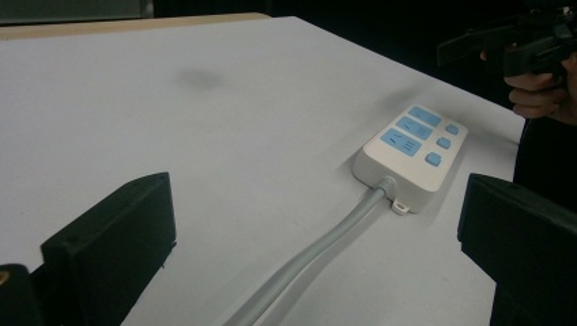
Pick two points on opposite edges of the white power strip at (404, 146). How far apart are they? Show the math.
Physical span ≈ 7.3 cm
Endpoints: (383, 129), (443, 180)
Span in the image = √((443 − 383)² + (180 − 129)²) = 79 px
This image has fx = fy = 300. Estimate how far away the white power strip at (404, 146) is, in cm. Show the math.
Depth = focal length × physical span / span in the image = 300 × 7.3 / 79 = 27.7 cm
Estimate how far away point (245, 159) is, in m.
0.258
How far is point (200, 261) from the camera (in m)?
0.179
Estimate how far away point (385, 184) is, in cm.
24.3
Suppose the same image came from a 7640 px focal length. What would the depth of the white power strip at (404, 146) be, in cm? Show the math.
Depth = focal length × physical span / span in the image = 7640 × 7.3 / 79 = 706.0 cm
